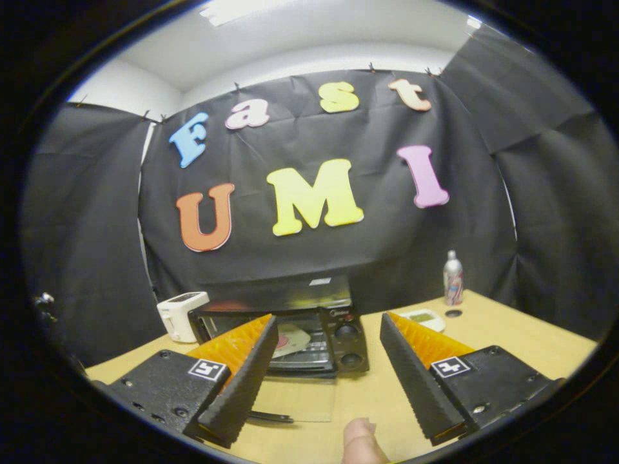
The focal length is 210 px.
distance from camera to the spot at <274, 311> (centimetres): 32.3
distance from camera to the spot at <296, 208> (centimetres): 77.3
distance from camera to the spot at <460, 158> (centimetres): 67.9
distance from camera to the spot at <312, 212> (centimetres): 76.1
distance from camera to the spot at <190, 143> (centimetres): 81.2
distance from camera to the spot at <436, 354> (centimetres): 7.4
